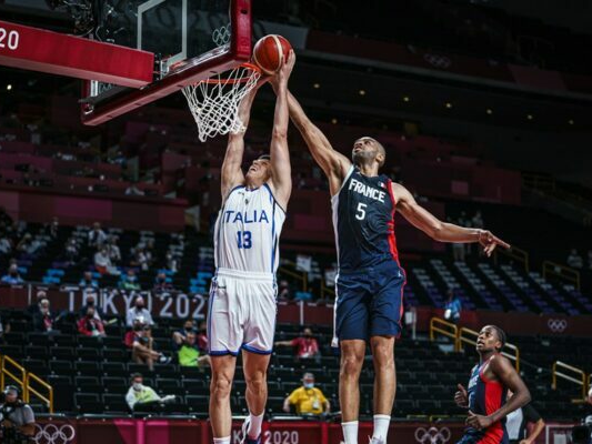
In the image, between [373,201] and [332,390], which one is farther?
[332,390]

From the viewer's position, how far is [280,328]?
24717 mm

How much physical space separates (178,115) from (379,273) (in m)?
31.1

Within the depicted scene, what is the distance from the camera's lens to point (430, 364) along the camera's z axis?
985 inches

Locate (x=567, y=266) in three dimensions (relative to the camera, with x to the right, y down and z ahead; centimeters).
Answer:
(930, 154, 3723)

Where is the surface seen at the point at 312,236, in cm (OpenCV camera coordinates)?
(52, 47, 3391)

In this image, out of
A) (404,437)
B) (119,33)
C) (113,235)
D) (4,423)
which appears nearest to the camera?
(119,33)

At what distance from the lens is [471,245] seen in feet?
120

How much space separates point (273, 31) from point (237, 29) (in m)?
27.5

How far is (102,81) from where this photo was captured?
10.5 m

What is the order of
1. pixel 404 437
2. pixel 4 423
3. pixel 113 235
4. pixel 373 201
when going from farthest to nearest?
pixel 113 235
pixel 404 437
pixel 4 423
pixel 373 201

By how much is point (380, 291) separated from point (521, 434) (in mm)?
11385

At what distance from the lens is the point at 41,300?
21.3 m

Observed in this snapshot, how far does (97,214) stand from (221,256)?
22745 mm

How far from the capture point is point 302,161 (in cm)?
3722

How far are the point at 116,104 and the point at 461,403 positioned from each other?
452 centimetres

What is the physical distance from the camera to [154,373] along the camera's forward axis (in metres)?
19.8

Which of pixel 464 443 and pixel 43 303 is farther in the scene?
pixel 43 303

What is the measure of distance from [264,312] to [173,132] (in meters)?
28.8

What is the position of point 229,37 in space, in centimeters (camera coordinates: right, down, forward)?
(-61, -168, 985)

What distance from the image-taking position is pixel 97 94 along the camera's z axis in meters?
11.2

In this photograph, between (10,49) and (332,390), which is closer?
(10,49)

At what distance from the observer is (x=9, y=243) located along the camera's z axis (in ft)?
84.3
